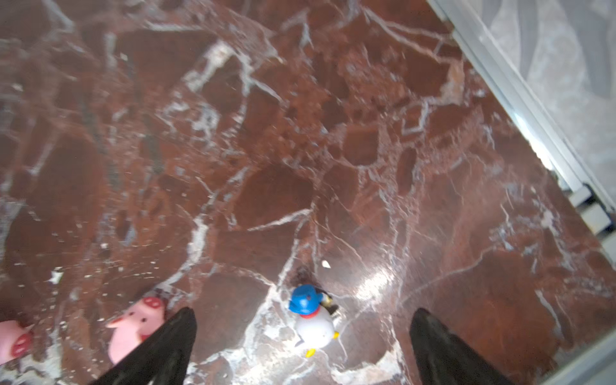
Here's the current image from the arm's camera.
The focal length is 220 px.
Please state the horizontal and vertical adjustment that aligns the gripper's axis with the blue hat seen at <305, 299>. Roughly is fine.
right by 1cm, down by 6cm
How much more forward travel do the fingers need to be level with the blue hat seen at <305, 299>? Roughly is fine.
5cm
